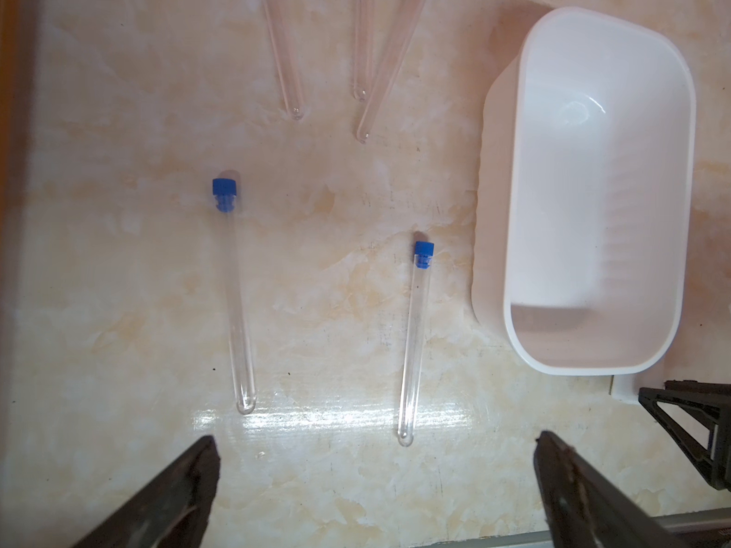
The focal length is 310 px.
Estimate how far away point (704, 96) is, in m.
0.338
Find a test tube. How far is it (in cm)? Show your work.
Location: (422, 245)
Opposite edges: (405, 446), (424, 241)
Span in pixels = √((424 − 405)² + (446 − 241)²) = 206 px
True span ≈ 16.5 cm
Distance = focal length × true span / span in pixels = 310 × 16.5 / 206 = 24.8 cm
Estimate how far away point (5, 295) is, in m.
0.201
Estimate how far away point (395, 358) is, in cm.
26.4
